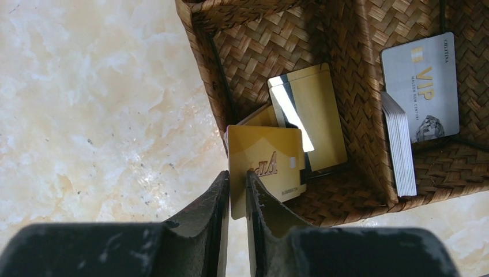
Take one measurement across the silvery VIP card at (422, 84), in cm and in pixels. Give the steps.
True size ≈ 8.2 cm
Edges: (416, 41), (431, 138)
Size in pixels = sqrt((431 - 416)^2 + (138 - 41)^2) = 98 px
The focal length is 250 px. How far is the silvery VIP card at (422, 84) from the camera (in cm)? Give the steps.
Depth = focal length * true size / size in pixels = 250 * 8.2 / 98 = 20.9 cm
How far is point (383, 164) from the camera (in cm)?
15.3
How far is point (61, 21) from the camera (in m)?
0.216
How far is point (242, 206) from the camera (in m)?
0.141
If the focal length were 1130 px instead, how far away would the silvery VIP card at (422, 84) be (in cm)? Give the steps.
Depth = focal length * true size / size in pixels = 1130 * 8.2 / 98 = 94.6 cm
